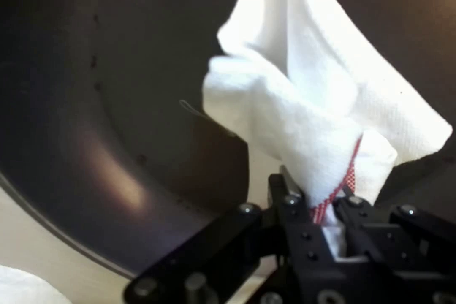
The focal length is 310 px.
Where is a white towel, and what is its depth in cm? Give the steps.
Pixel: (305, 91)
Opposite edges: (263, 151), (375, 49)
Apparent size = √((375 − 263)² + (151 − 49)²) = 151 px
Real size ≈ 6.9 cm
Distance from the camera = focal length × real size ÷ apparent size = 310 × 6.9 ÷ 151 = 14.2 cm
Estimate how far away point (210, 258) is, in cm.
9.3
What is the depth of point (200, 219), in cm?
25.2
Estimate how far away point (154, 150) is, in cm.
21.6
